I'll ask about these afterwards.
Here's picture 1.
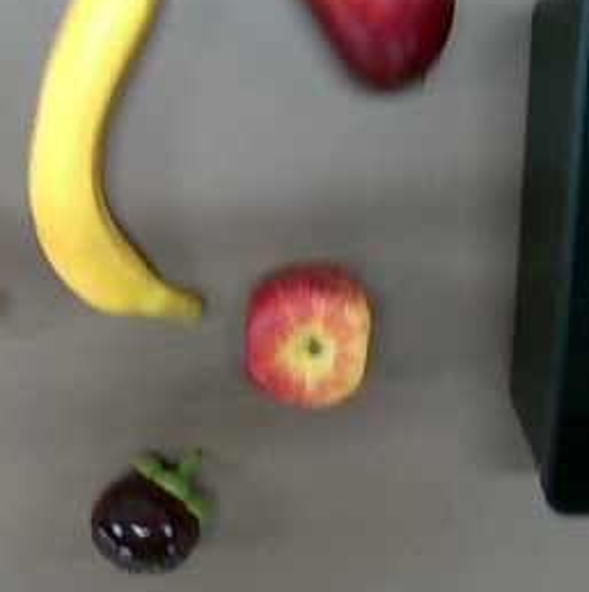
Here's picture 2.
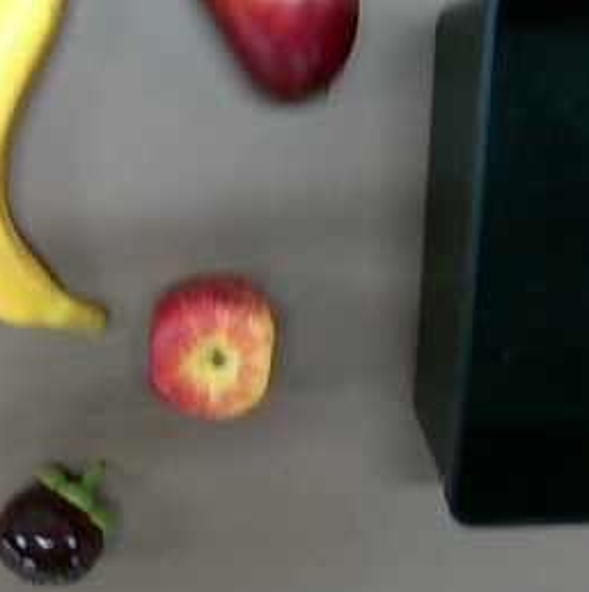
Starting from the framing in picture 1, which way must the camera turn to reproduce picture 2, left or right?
right
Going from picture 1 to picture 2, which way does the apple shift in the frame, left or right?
left
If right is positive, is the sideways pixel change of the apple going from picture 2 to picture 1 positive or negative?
positive
